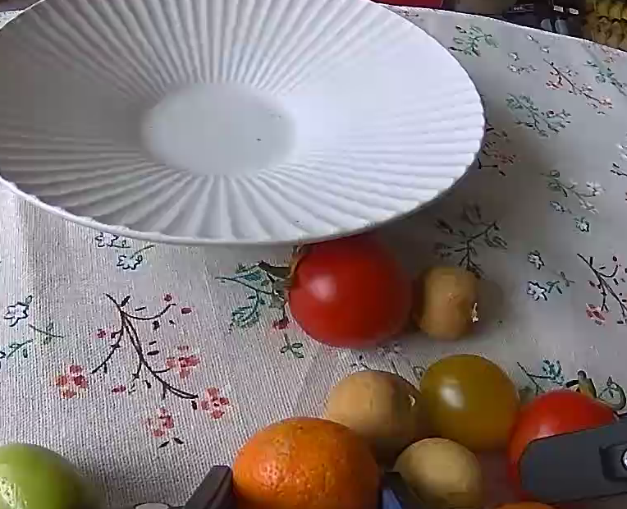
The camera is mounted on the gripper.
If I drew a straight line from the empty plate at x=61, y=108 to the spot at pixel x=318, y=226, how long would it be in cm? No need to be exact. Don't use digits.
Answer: Thirteen centimetres
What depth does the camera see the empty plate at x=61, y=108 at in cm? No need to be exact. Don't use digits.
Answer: Twenty-three centimetres
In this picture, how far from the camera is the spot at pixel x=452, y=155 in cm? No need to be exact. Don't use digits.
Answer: Twenty-two centimetres
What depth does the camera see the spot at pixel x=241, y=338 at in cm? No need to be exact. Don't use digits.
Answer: Twenty centimetres
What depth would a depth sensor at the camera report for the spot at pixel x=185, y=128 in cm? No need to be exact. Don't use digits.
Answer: Twenty-six centimetres
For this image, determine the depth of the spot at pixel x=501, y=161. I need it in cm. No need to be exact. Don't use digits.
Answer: Thirty centimetres
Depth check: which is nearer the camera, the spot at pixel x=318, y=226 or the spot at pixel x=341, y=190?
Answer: The spot at pixel x=318, y=226
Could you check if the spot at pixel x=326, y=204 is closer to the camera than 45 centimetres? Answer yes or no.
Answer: Yes
